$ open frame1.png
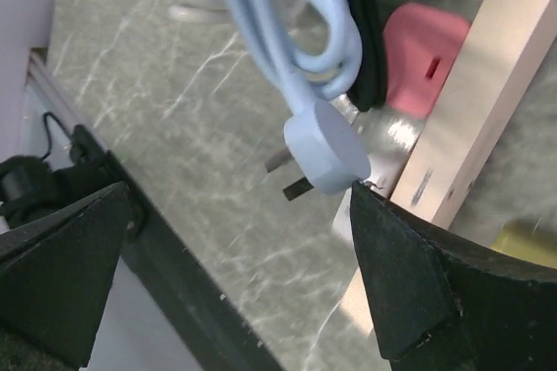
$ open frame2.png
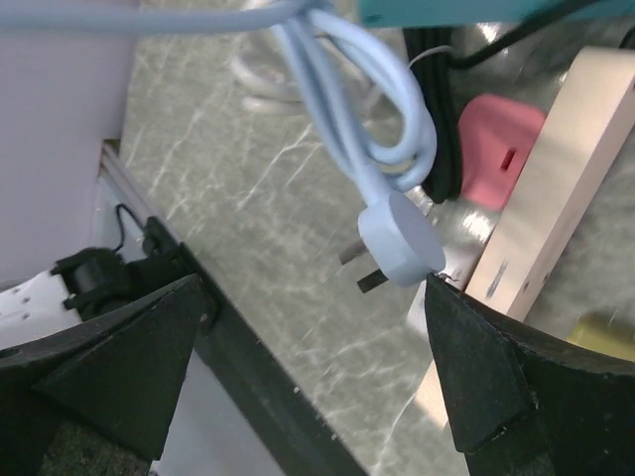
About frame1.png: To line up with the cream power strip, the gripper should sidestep right.
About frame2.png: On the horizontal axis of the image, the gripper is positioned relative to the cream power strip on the left.
